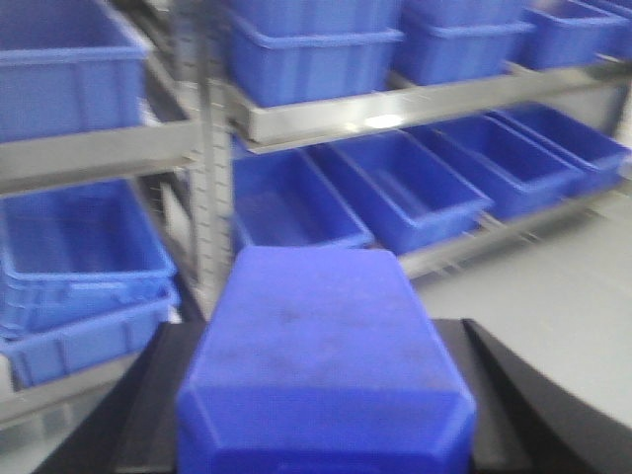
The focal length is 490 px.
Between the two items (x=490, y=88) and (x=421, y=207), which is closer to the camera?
(x=490, y=88)

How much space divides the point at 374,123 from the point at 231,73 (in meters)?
0.365

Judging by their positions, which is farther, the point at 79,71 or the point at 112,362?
the point at 112,362

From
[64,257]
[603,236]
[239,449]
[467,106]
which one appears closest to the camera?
[239,449]

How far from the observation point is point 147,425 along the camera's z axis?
0.081 m

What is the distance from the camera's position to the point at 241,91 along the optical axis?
109.5cm

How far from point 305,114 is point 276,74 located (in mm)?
112

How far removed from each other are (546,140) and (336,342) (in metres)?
2.086

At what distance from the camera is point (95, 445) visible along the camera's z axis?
7.5 centimetres

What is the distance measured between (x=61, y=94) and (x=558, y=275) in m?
1.814

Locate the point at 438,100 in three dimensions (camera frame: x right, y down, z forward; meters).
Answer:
(0.321, -0.311, 1.273)

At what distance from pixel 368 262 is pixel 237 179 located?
1.507m

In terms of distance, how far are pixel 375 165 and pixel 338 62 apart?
0.838 meters

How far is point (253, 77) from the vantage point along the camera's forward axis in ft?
3.427

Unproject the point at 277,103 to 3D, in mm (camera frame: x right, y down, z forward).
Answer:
(-79, -250, 1046)

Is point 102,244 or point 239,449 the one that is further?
point 102,244

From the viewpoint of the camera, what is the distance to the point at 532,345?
1.651m

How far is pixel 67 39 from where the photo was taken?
1.168m

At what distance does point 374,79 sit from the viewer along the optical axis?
115.1 centimetres

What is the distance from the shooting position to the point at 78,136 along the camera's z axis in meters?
0.863

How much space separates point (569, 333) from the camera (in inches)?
67.68

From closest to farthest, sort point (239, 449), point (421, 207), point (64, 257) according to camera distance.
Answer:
point (239, 449), point (64, 257), point (421, 207)

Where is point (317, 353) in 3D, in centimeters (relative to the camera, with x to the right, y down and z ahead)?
(0.0, 2.3, 8.5)
